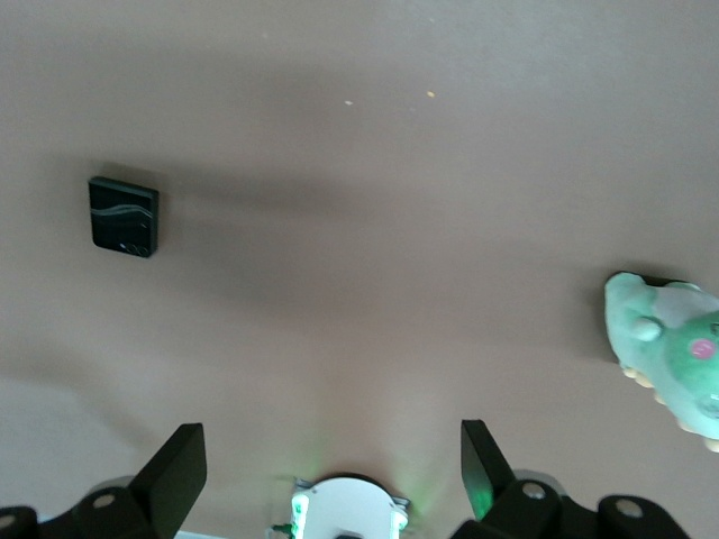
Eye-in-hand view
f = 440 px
1. How far is the green plush toy from the end of the gripper fingers? Roughly is fine. Spell it out.
Thirty-seven centimetres.
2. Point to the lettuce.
Not in view.
